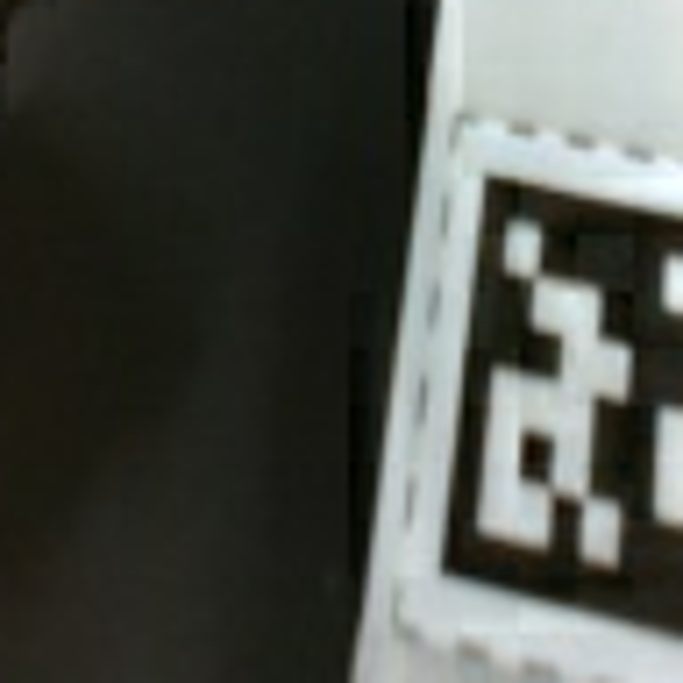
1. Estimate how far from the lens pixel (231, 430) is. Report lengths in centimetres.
~12.1 cm
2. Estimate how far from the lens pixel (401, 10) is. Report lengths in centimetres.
~13.6 cm
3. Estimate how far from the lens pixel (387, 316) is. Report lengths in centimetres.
~12.3 cm
